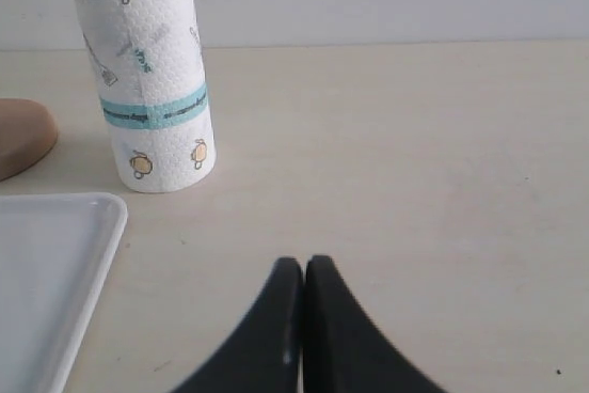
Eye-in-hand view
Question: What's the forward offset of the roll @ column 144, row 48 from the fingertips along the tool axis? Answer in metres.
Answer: About 0.264 m along the axis.

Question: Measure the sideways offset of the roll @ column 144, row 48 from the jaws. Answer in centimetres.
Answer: Best guess: 10.8 cm left.

